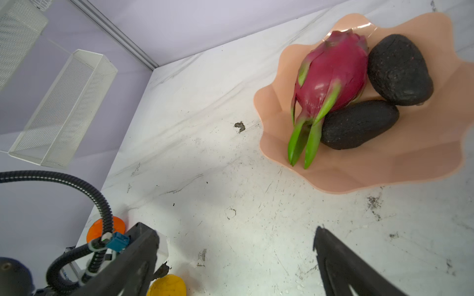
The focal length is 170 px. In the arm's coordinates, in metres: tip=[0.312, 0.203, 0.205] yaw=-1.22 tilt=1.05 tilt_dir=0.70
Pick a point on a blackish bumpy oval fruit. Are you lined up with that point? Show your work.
Blackish bumpy oval fruit: pixel (356, 123)
Going straight down, the gripper lands at: (302, 241)
Gap right in the picture: about 0.098 m
Gap up in the picture: about 0.125 m
Picture right, in the arm's axes = (cos(yaw), sin(yaw)) = (cos(-1.22), sin(-1.22)) = (0.344, -0.939)
Picture up, in the arm's axes = (-sin(yaw), cos(yaw)) = (0.939, 0.344)
Move = gap right * picture right + gap up * picture up = 0.098 * (0.344, -0.939) + 0.125 * (0.939, 0.344) = (0.151, -0.049) m
Goal = tip + move = (0.312, 0.203) + (0.151, -0.049) = (0.463, 0.154) m
Distance to move = sqrt(0.151^2 + (-0.049)^2) = 0.159 m
Lined up (within 0.02 m)? 0.159 >= 0.02, so no
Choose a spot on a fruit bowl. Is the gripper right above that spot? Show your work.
Fruit bowl: pixel (415, 152)
Going straight down, the gripper lands at: (302, 241)
Gap right in the picture: about 0.142 m
Gap up in the picture: about 0.082 m
Picture right, in the arm's axes = (cos(yaw), sin(yaw)) = (cos(-1.22), sin(-1.22)) = (0.344, -0.939)
Picture up, in the arm's axes = (-sin(yaw), cos(yaw)) = (0.939, 0.344)
Move = gap right * picture right + gap up * picture up = 0.142 * (0.344, -0.939) + 0.082 * (0.939, 0.344) = (0.126, -0.105) m
Goal = tip + move = (0.312, 0.203) + (0.126, -0.105) = (0.438, 0.098) m
Distance to move = sqrt(0.126^2 + (-0.105)^2) = 0.164 m
Lined up (within 0.02 m)? 0.164 >= 0.02, so no
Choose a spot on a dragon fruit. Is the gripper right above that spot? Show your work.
Dragon fruit: pixel (331, 78)
Going straight down, the gripper lands at: (302, 241)
Gap right in the picture: about 0.084 m
Gap up in the picture: about 0.171 m
Picture right, in the arm's axes = (cos(yaw), sin(yaw)) = (cos(-1.22), sin(-1.22)) = (0.344, -0.939)
Picture up, in the arm's axes = (-sin(yaw), cos(yaw)) = (0.939, 0.344)
Move = gap right * picture right + gap up * picture up = 0.084 * (0.344, -0.939) + 0.171 * (0.939, 0.344) = (0.189, -0.020) m
Goal = tip + move = (0.312, 0.203) + (0.189, -0.020) = (0.501, 0.183) m
Distance to move = sqrt(0.189^2 + (-0.020)^2) = 0.190 m
Lined up (within 0.02 m)? 0.190 >= 0.02, so no
